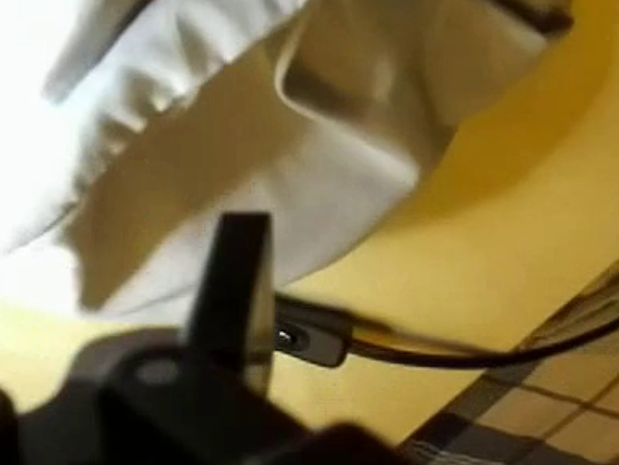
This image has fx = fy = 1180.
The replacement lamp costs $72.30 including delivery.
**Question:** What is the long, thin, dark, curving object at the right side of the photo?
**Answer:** A power cord or cable

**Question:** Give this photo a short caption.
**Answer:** Gripper near crumpled fabric and a cord

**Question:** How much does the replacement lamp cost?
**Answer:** The replacement lamp costs $72.30.

**Question:** Tell me how far it is between the switch at 314,335 and the surface at 156,234.
**Answer:** Approx. 14.1 cm.

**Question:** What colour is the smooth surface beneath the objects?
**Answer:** Yellow

